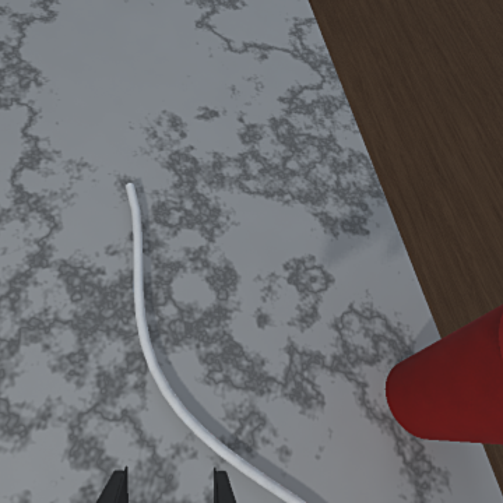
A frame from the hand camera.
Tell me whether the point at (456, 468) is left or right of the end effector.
right
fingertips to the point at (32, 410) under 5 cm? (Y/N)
N
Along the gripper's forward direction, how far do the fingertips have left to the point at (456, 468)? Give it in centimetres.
11
